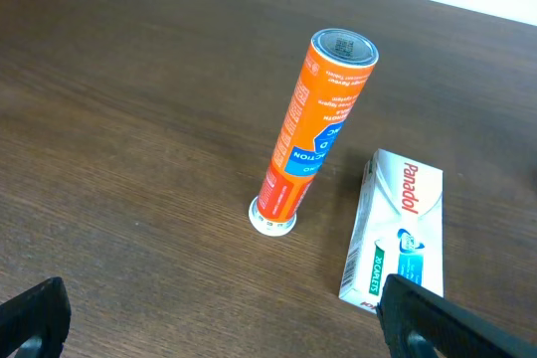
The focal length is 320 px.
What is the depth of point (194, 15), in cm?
39.9
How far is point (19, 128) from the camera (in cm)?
26.5
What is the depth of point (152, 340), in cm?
18.4
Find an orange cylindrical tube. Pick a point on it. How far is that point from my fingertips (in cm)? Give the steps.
Where the fingertips would meet: pixel (224, 294), depth ≈ 9.5 cm
Orange cylindrical tube: pixel (342, 55), depth ≈ 13.0 cm
Forward = object depth - fingertip depth = 13.0 - 9.5 = 3.5 cm
Right of the fingertips ≈ 4.7 cm
Down from the fingertips ≈ -8.4 cm
Distance = √(forward² + right² + down²) = √(3.5² + 4.7² + (-8.4)²) = 10.2 cm
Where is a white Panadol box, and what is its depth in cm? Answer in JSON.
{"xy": [396, 240], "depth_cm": 20.7}
